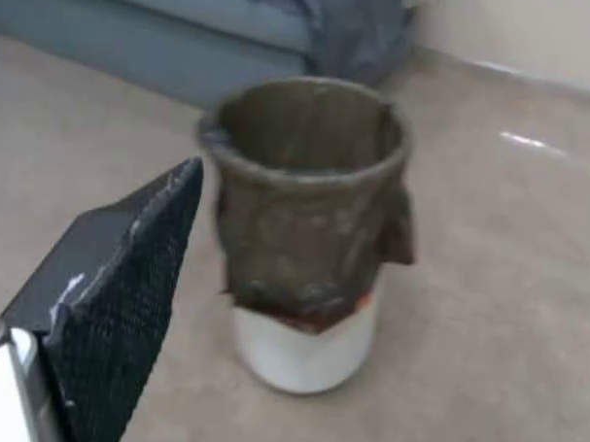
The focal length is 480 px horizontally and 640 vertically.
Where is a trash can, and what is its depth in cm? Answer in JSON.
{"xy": [306, 229], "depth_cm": 48.1}
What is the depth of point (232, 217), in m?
0.504
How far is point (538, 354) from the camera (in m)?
0.663
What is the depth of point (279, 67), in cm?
102.2
